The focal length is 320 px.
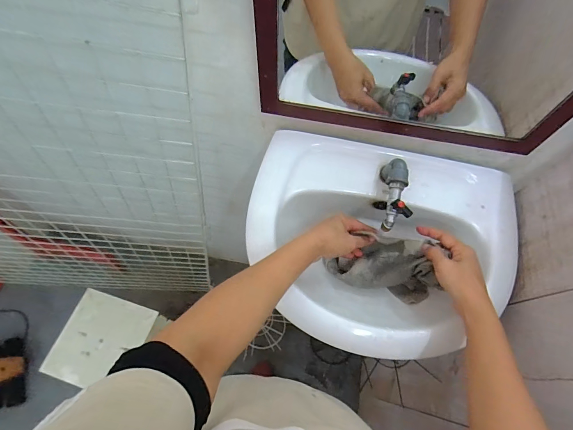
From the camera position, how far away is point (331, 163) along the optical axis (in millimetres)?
537

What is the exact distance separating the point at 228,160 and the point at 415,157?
1.238 ft

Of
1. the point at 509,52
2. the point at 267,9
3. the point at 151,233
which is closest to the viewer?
the point at 267,9

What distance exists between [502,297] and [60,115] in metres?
0.715

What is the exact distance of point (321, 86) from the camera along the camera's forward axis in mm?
700

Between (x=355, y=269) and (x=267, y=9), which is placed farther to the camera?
(x=355, y=269)

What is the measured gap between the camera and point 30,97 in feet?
1.394

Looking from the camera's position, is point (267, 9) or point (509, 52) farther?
point (509, 52)

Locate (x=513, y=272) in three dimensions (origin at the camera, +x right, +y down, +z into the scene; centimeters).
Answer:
(35.8, 9.1, 50.1)

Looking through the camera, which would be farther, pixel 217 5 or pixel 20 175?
pixel 20 175

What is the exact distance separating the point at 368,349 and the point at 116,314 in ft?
2.252

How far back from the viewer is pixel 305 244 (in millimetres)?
428

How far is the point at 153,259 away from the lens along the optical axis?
101.3 centimetres

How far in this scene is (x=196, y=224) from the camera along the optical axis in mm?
776

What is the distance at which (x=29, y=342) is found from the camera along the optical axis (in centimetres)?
148.6

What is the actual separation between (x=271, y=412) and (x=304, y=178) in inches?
13.66

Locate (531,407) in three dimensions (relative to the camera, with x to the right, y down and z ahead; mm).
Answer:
(254, 200, 329)

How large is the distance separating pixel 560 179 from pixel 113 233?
3.182 ft

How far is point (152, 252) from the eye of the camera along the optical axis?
98.3 cm

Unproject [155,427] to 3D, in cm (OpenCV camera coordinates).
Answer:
(-8.3, 13.4, 20.0)

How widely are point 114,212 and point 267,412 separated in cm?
59.6

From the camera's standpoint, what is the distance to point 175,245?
2.978 ft

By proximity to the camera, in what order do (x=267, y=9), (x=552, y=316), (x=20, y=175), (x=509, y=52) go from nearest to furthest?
(x=267, y=9) < (x=552, y=316) < (x=20, y=175) < (x=509, y=52)
